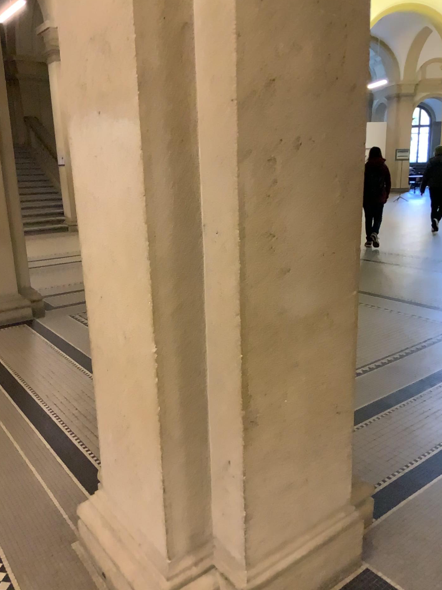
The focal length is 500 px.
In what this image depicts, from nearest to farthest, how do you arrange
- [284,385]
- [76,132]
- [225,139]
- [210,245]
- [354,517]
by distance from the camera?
[225,139], [210,245], [284,385], [76,132], [354,517]

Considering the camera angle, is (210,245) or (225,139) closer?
(225,139)

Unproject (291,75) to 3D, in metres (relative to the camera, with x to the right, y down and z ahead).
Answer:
(0.19, -0.60, 1.37)

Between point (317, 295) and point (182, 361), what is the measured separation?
0.48 m

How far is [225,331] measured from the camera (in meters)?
1.51

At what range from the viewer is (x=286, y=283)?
4.96 feet

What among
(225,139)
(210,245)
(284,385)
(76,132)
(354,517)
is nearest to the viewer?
(225,139)

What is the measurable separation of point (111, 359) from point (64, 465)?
1.24m

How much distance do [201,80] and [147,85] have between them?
0.16 metres

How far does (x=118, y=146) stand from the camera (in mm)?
1456

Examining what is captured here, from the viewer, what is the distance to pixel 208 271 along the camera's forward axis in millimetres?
1493

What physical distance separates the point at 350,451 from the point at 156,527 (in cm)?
140

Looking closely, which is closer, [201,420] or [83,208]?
[201,420]

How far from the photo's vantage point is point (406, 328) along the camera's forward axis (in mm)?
4616

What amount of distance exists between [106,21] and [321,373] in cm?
127

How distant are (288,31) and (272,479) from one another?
53.1 inches

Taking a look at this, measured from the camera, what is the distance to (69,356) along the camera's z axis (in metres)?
4.22

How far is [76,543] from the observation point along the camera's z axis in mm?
2173

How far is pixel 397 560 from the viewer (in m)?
2.02

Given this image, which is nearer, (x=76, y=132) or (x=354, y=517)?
(x=76, y=132)

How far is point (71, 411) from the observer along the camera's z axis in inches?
129

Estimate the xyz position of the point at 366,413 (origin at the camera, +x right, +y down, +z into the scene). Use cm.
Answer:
(92, 75, 319)

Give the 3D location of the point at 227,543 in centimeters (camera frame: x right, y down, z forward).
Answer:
(2, 84, 172)
